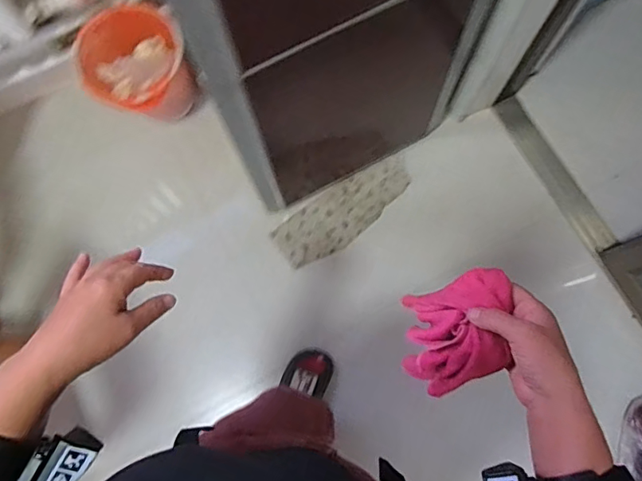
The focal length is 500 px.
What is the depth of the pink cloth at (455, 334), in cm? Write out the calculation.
Opposite edges: (458, 277), (457, 389)
Physical span ~ 11.4 cm
Span in the image = sqrt((458 - 457)**2 + (389 - 277)**2) = 112 px
Distance = focal length * physical span / span in the image = 500 * 11.4 / 112 = 50.9 cm
